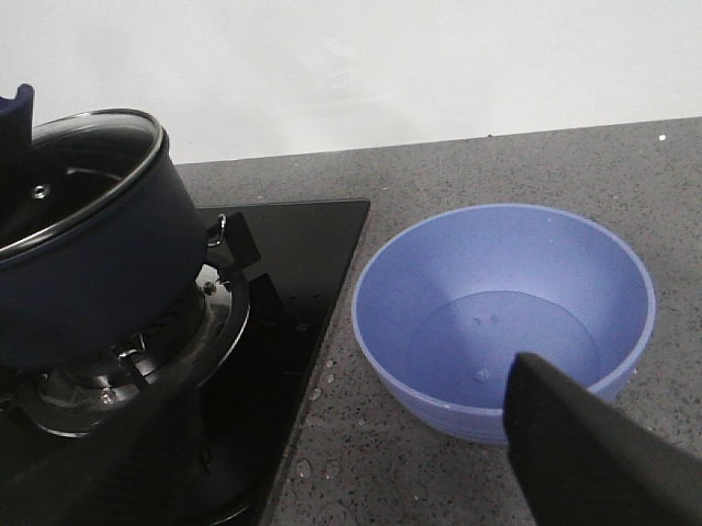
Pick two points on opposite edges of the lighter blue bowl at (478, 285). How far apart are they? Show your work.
True size ≈ 14.5 cm
Opposite edges: (374, 369), (640, 259)
Size in pixels = √((640 − 374)² + (369 − 259)²) = 288 px
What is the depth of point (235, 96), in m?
0.589
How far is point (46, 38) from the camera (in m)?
0.592
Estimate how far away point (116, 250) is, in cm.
29.9
